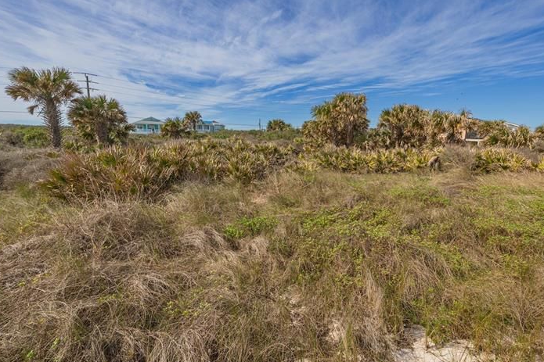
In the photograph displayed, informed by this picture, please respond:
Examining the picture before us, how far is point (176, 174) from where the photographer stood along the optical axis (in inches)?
277

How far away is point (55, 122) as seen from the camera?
13.7 m

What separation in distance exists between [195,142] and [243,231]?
9295 millimetres

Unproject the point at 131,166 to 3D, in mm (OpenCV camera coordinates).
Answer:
(-3277, -346, 5805)

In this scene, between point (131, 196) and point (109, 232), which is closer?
point (109, 232)

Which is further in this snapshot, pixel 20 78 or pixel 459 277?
pixel 20 78

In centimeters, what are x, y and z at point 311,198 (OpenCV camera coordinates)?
(93, 42, 570)

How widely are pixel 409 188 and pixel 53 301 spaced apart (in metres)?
6.98

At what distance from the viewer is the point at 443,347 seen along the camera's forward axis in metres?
2.09

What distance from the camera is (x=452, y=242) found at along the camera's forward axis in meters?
3.55

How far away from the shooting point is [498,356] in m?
1.90

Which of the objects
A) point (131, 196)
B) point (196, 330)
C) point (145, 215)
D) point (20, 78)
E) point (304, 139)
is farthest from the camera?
point (304, 139)

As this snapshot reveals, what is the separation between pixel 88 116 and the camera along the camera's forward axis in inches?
601

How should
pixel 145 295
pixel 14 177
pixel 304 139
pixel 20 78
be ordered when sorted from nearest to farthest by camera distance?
pixel 145 295 → pixel 14 177 → pixel 20 78 → pixel 304 139

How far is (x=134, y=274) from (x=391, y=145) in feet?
53.0

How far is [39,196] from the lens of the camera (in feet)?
18.7

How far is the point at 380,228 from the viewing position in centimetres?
391

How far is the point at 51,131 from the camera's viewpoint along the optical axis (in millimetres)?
13727

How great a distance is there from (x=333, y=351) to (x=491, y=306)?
164 centimetres

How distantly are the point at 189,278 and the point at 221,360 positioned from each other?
45.1 inches

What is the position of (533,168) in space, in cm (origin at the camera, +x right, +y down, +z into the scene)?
(926, -44, 835)

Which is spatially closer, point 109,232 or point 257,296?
point 257,296

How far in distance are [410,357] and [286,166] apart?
7.72 metres
